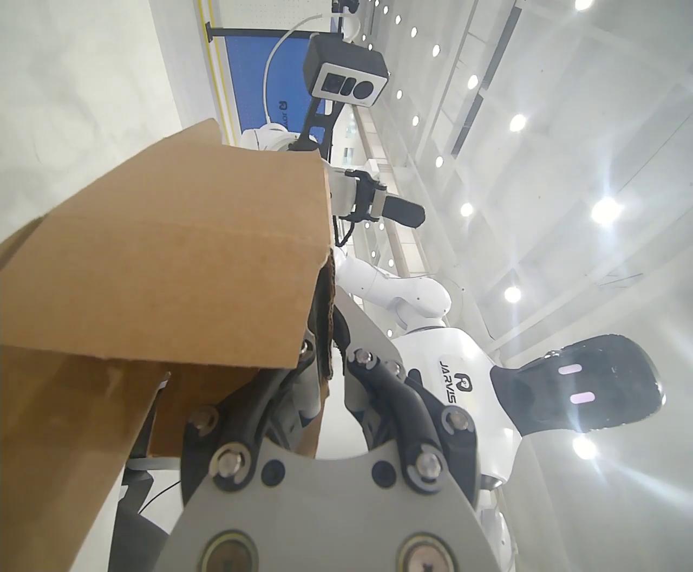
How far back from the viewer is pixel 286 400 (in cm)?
8.3

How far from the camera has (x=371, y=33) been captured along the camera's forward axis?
6.14 metres

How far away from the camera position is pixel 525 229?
402.4 cm

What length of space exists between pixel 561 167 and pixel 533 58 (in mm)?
1607

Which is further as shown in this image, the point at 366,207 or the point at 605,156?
the point at 605,156

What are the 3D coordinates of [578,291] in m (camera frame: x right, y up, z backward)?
(3.410, -0.007, -3.389)

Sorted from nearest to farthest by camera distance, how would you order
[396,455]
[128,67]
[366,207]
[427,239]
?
[396,455] < [366,207] < [128,67] < [427,239]

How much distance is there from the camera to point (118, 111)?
0.31 m

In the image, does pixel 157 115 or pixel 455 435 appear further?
pixel 157 115

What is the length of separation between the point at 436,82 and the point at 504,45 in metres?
1.62

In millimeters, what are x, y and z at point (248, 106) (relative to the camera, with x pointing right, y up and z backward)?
(-884, 1964, -2686)

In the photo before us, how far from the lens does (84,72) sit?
0.25 metres

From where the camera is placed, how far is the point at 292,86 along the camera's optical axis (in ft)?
8.26

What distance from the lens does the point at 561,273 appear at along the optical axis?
142.06 inches

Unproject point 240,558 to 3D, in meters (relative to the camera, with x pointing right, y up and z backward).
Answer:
(-0.017, -0.049, -0.044)

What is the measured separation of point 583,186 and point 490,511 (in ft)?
14.79

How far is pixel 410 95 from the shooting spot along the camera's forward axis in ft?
19.09

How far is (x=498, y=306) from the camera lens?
4.48 metres

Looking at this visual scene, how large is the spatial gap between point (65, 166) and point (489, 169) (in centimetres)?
562.3

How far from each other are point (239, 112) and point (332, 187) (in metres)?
3.25

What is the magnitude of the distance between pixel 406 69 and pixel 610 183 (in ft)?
16.52

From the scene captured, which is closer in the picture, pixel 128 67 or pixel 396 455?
pixel 396 455

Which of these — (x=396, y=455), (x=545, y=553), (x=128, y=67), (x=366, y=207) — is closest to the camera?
(x=396, y=455)
